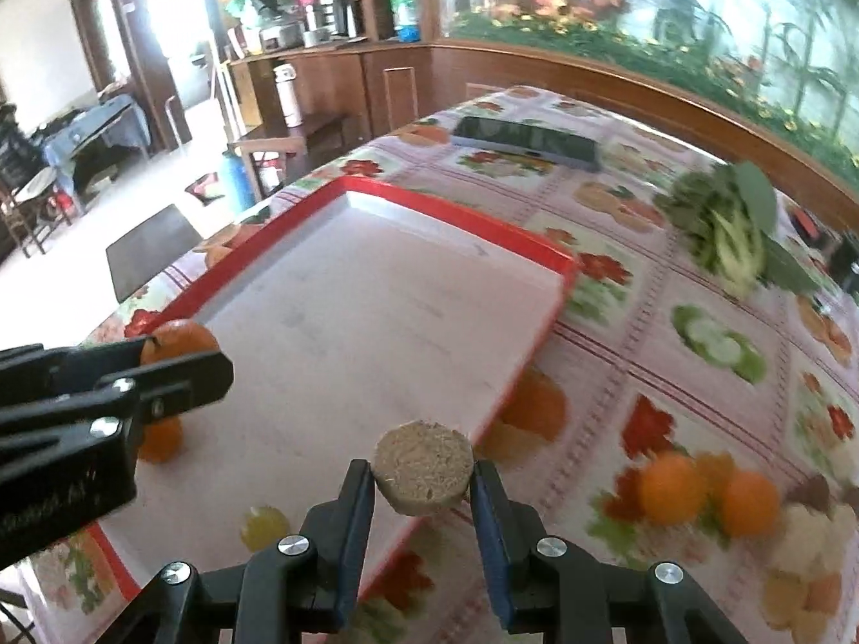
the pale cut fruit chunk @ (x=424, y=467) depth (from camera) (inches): 4.3
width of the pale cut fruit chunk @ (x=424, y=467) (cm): 2.9
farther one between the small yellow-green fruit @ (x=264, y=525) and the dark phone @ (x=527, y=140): dark phone
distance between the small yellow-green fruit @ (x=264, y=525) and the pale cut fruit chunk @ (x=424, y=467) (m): 0.084
